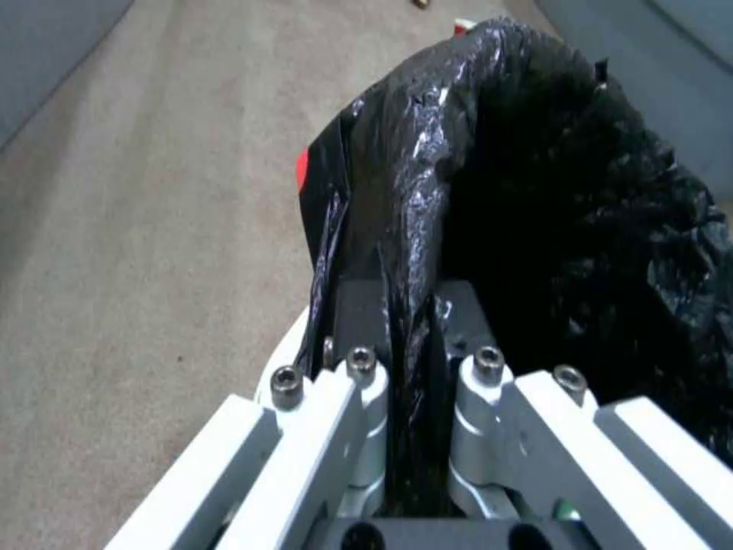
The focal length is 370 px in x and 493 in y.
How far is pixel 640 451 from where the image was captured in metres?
0.068

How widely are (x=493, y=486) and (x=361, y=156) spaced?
97mm

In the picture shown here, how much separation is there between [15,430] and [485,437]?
21.65 inches

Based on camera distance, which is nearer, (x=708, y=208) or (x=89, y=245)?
(x=708, y=208)

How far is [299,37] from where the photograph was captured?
95.6 cm

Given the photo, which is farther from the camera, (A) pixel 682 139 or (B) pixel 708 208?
(A) pixel 682 139

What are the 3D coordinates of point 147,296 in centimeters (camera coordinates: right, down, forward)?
(-31.3, 2.4, 52.9)

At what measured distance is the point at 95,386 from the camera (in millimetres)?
456

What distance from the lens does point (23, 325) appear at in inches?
18.98

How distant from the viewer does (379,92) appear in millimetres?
142

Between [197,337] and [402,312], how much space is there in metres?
0.477

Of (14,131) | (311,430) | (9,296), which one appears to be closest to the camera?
(311,430)

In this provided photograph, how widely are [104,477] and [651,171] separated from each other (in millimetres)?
525

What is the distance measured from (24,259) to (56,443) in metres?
0.243

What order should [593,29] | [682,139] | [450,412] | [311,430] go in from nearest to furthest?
[311,430] → [450,412] → [682,139] → [593,29]

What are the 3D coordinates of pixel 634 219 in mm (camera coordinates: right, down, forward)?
(137, -21, 191)

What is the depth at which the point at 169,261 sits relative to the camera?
0.564m

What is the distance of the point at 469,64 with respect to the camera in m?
0.136

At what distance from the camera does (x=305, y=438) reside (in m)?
0.068

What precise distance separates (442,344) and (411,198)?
0.120ft

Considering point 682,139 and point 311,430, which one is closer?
point 311,430

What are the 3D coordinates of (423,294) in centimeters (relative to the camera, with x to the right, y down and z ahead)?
(1.5, 0.4, 10.0)

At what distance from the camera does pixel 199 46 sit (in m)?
0.886
